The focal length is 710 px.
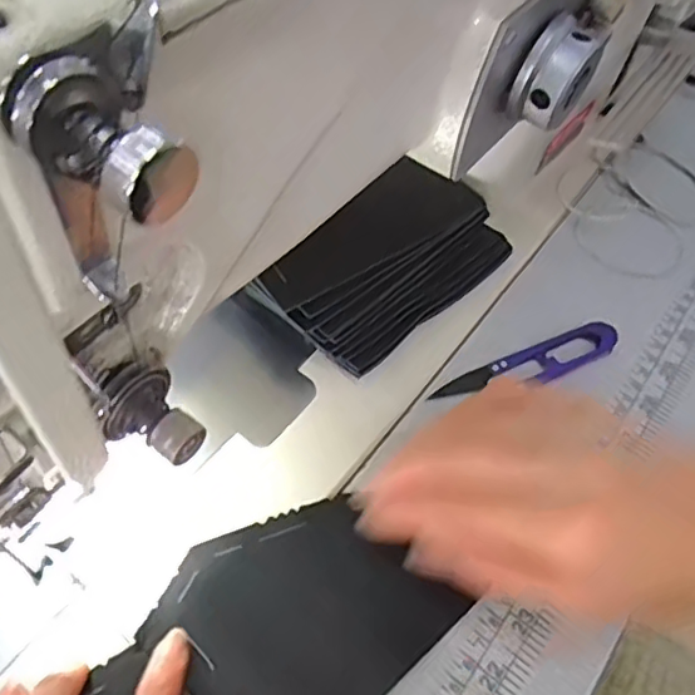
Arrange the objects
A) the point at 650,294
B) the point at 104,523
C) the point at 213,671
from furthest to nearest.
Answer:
the point at 650,294 → the point at 104,523 → the point at 213,671

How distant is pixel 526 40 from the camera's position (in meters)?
0.248

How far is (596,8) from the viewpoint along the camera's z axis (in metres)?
0.281

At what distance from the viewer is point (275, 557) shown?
0.293m

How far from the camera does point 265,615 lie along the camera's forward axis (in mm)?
281

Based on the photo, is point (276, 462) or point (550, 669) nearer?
point (550, 669)

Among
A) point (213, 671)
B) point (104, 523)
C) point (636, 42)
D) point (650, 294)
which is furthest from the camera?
point (636, 42)

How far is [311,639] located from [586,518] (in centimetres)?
11.8

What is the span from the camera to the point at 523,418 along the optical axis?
25.4 centimetres

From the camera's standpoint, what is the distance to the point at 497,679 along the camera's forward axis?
0.911ft

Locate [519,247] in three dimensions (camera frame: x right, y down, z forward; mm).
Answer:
(94, -54, 386)

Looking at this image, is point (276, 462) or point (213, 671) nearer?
point (213, 671)

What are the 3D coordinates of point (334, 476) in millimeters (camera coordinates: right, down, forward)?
(-6, 57, 313)

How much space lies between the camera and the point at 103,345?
0.182 metres

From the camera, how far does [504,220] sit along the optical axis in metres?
0.389

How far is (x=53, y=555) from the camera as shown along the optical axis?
0.935 ft

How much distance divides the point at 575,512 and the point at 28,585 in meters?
0.207

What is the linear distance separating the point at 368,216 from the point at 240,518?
0.677 ft

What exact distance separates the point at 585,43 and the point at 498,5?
3.8cm

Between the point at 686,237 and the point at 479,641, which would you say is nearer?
the point at 479,641

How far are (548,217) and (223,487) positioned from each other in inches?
9.21

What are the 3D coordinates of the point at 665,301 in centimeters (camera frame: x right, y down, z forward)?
(17.2, -2.5, 38.4)

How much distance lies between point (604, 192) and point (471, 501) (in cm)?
25.7
